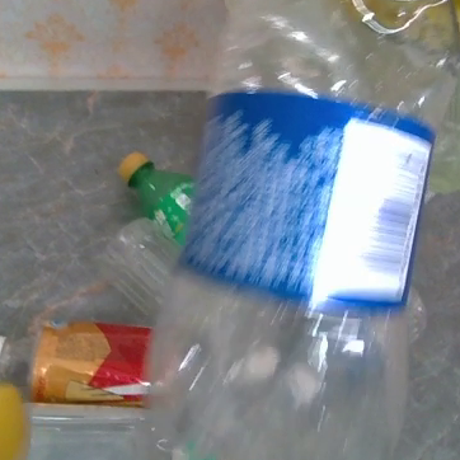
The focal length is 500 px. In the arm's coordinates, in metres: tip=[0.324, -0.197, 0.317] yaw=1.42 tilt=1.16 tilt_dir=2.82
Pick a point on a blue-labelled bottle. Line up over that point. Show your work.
Blue-labelled bottle: at (310, 212)
Where the gripper would land: below the image
Error right in the image ≈ 0.005 m
Error up in the image ≈ 0.032 m
Image right, in the arm's axes = (cos(yaw), sin(yaw)) = (cos(1.42), sin(1.42)) = (0.150, 0.989)
Image up, in the arm's axes = (-sin(yaw), cos(yaw)) = (-0.989, 0.150)
Move = error right × image right + error up × image up = 0.005 × (0.150, 0.989) + 0.032 × (-0.989, 0.150) = (-0.031, 0.010) m
New position = tip + move = (0.324, -0.197) + (-0.031, 0.010) = (0.293, -0.187) m
Distance to move = √((-0.031)² + 0.010²) = 0.033 m
Lined up before the move (within 0.02 m)? 0.033 ≥ 0.02, so no
